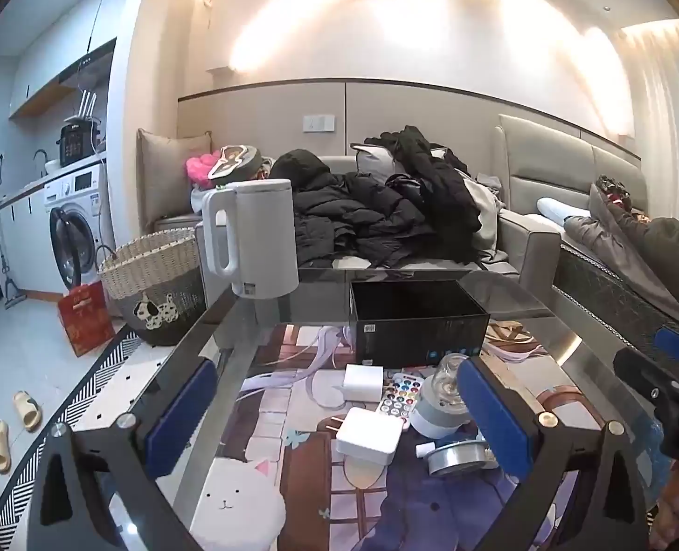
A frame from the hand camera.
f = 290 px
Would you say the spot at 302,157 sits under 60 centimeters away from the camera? No.
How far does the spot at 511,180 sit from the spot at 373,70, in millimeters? About 988 millimeters.
